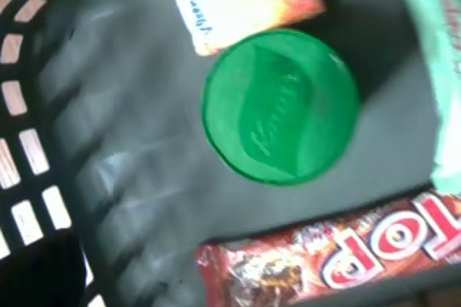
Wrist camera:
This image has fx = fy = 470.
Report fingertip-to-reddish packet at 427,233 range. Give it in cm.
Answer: Around 18.9cm, I'd say.
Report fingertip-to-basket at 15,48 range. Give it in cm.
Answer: Around 23.7cm, I'd say.
